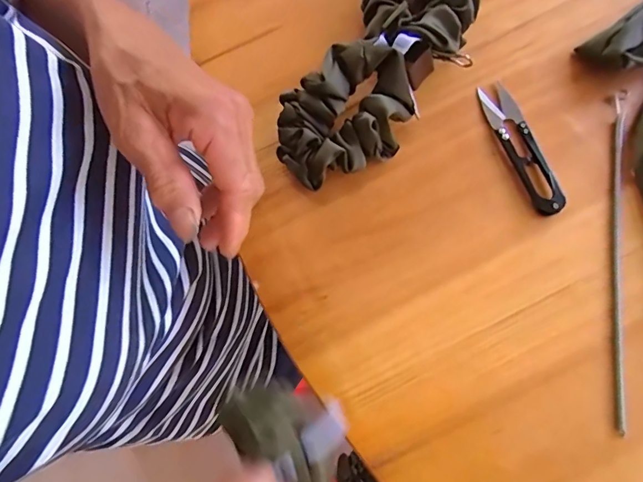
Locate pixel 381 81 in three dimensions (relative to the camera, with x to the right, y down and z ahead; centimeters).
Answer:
(3.9, -10.5, 28.4)

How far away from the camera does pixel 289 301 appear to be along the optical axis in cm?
28.5

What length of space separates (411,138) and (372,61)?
0.062 meters

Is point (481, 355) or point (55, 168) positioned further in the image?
point (481, 355)

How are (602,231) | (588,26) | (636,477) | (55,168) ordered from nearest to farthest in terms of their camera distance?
1. (55,168)
2. (636,477)
3. (602,231)
4. (588,26)

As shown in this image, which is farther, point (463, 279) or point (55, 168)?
point (463, 279)

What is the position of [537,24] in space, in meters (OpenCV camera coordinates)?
(0.164, -0.164, 0.326)

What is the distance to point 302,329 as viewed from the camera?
0.918ft

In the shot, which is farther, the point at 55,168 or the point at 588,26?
the point at 588,26

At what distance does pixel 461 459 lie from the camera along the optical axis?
0.838 feet

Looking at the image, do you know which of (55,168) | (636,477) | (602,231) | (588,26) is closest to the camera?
(55,168)

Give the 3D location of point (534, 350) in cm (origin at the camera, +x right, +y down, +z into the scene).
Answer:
(13.2, 6.8, 26.6)

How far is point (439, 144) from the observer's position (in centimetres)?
30.5

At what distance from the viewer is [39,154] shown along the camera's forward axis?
0.694ft

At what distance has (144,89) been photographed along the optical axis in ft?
0.659

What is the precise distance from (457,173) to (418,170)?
2.7 centimetres

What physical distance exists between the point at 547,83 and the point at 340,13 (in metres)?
0.176

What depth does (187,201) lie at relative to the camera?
0.208m

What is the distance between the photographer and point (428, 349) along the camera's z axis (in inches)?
10.73

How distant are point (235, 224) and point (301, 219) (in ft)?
0.299

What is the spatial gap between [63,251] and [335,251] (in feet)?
0.520

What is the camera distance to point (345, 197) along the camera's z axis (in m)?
0.301

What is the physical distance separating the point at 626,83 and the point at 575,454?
9.64 inches
